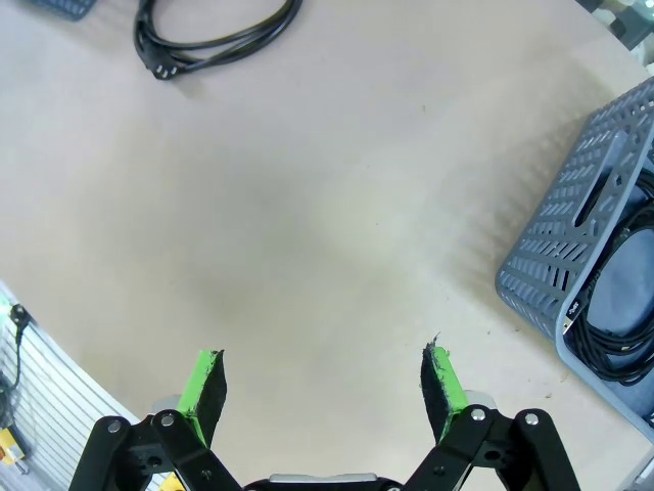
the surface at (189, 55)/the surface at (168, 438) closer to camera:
the surface at (168, 438)
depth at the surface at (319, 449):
30.7 cm
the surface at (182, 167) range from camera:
29.0 cm
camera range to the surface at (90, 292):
31.2 cm
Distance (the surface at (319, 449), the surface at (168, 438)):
26.3 cm
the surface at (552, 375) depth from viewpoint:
28.0 cm
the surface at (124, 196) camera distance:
29.8 cm
